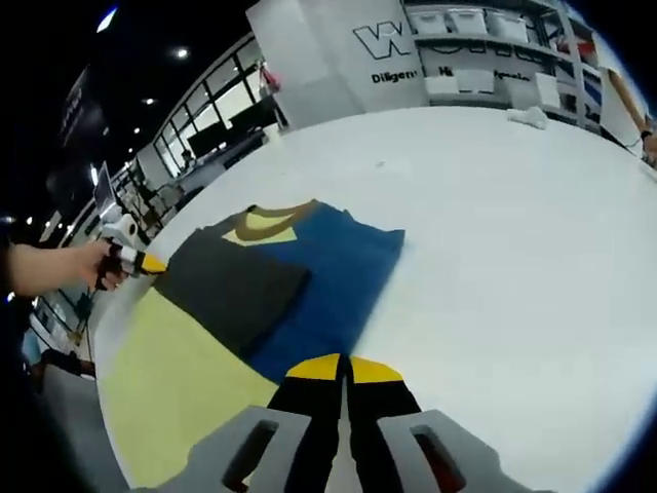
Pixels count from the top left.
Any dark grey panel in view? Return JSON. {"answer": true}
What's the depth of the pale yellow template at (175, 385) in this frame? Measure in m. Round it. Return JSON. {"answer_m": 0.13}
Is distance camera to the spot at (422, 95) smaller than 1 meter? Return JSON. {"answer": false}
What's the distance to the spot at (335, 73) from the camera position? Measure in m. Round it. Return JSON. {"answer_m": 1.73}
